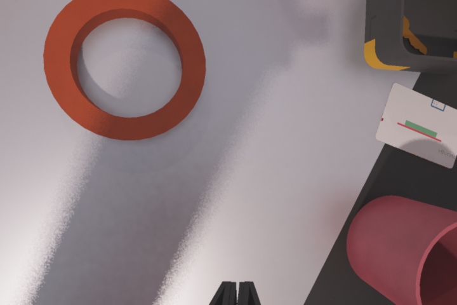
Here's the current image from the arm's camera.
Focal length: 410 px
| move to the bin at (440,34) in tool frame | right: 0.163 m; up: 0.028 m; forward: 0.293 m |
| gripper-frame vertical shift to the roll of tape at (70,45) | up: 0.037 m |
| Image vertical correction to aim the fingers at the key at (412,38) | up |
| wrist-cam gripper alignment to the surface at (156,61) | left: 0.080 m; up: 0.019 m |
